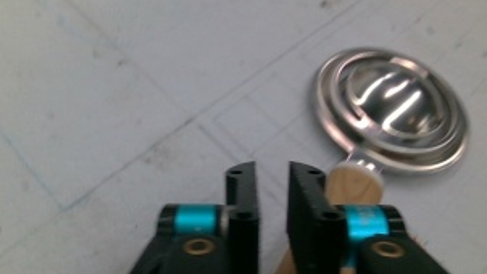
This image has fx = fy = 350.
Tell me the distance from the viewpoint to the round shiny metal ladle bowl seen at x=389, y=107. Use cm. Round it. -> 16
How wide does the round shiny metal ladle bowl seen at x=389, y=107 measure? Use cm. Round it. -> 7
